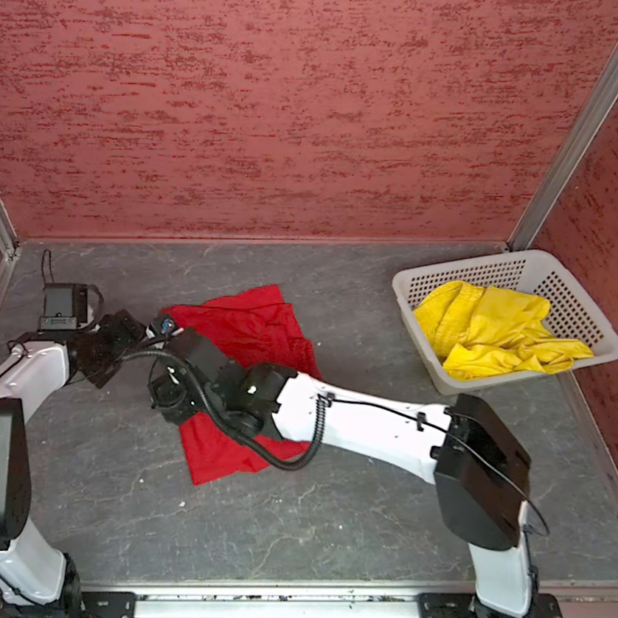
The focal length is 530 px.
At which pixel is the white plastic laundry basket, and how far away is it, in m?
(537, 275), 1.094 m
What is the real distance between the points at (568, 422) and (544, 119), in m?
0.575
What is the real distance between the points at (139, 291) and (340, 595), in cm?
68.5
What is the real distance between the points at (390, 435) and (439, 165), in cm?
76.6
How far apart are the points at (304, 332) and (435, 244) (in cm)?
41.6
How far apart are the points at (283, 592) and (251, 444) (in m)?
0.347
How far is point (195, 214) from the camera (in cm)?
122.4
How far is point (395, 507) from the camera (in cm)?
86.7
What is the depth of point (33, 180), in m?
1.145
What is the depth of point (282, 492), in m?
0.877
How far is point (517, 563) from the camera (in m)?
0.563
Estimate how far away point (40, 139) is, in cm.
106.0
